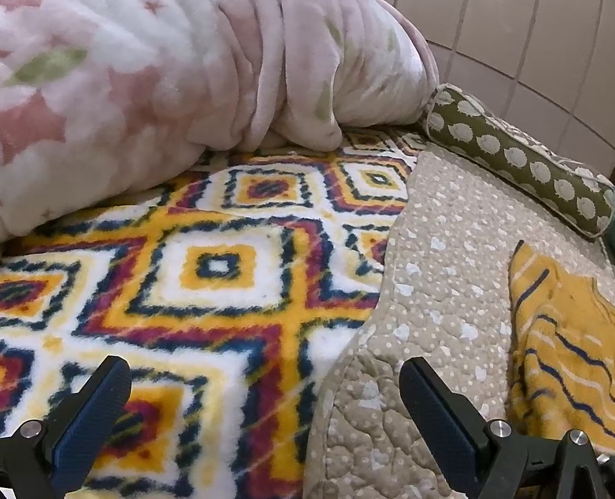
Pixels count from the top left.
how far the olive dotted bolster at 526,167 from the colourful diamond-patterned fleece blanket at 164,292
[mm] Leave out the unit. 557
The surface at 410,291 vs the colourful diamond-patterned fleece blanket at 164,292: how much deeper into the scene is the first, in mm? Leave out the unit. 37
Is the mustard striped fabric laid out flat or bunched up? It is bunched up and creased rather than laid out flat.
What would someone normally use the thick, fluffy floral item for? Keeping warm in bed
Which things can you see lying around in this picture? There is a fluffy pink floral comforter, a bright diamond-patterned blanket, a beige quilted cover, an olive patterned bolster and a mustard striped cloth.
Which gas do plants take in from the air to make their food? Carbon dioxide
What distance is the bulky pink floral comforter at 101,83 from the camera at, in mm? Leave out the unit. 160
